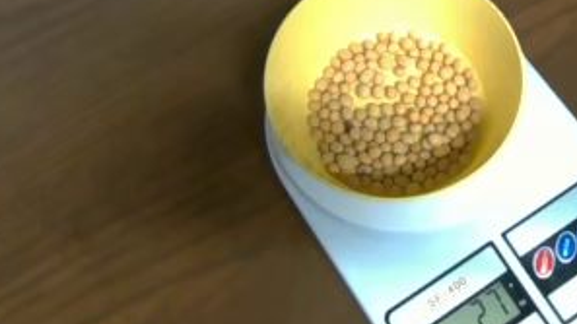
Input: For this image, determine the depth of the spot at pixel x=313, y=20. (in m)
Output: Approx. 0.315 meters.
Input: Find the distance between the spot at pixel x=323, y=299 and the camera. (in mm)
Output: Approx. 341 millimeters.
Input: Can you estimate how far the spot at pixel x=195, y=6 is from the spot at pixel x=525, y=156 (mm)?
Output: Approx. 228 millimeters.
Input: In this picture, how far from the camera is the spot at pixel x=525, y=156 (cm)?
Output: Approx. 32.4 centimeters.
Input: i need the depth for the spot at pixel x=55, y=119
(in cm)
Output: Approx. 40.6 centimeters.
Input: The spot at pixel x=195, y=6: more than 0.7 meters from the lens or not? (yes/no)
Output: No.
